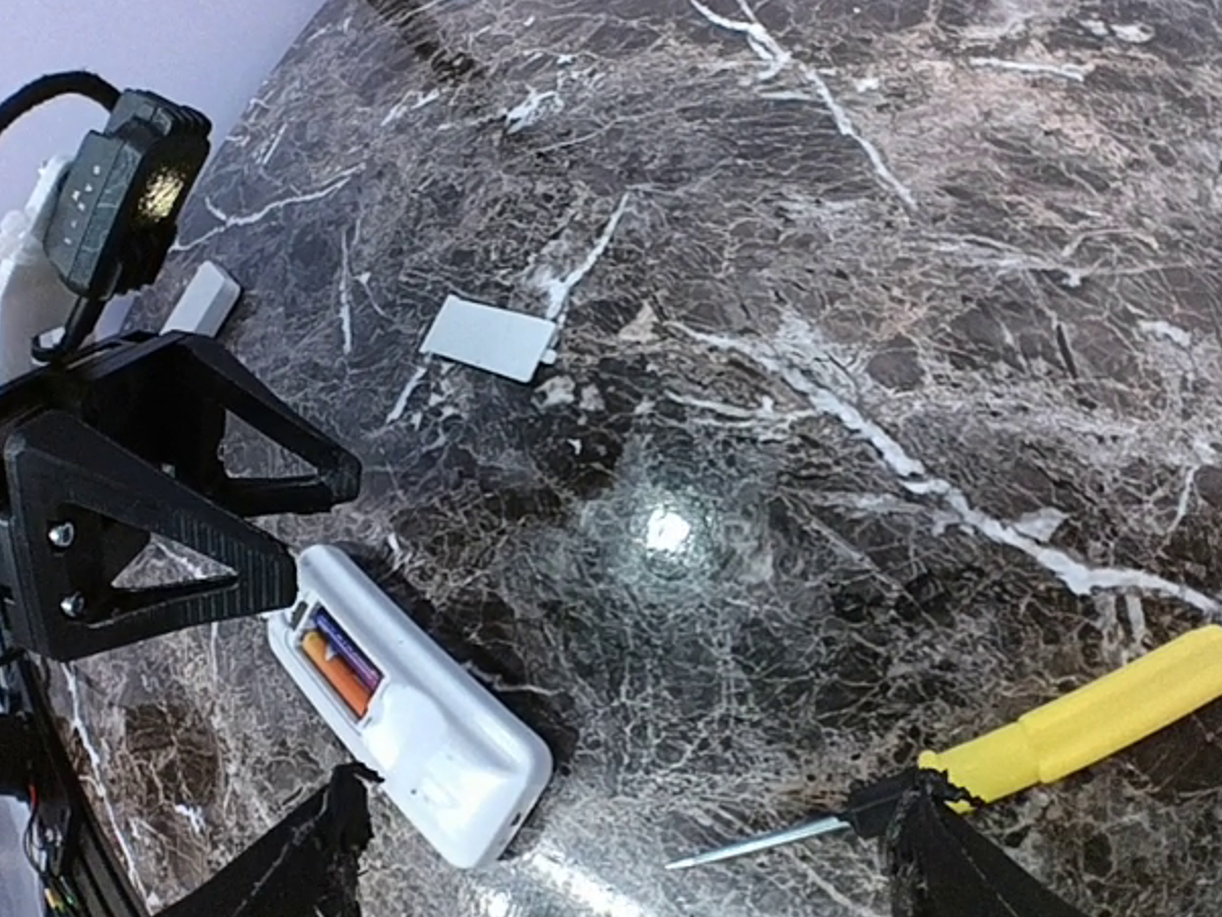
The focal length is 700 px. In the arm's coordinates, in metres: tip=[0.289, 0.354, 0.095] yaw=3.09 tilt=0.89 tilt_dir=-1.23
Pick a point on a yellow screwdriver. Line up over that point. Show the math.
Yellow screwdriver: at (1105, 716)
Spot straight below the gripper: (767, 784)
Offset right in the picture ≈ 0.083 m
Offset up in the picture ≈ 0.010 m
Picture right, in the arm's axes = (cos(yaw), sin(yaw)) = (cos(3.09), sin(3.09)) = (-0.999, 0.052)
Picture up, in the arm's axes = (-sin(yaw), cos(yaw)) = (-0.052, -0.999)
Move = offset right * picture right + offset up * picture up = 0.083 * (-0.999, 0.052) + 0.010 * (-0.052, -0.999) = (-0.083, -0.006) m
New position = tip + move = (0.289, 0.354) + (-0.083, -0.006) = (0.206, 0.348) m
Length of the move = sqrt((-0.083)^2 + (-0.006)^2) = 0.083 m
Lined up to begin with (within 0.02 m)? 0.083 >= 0.02, so no
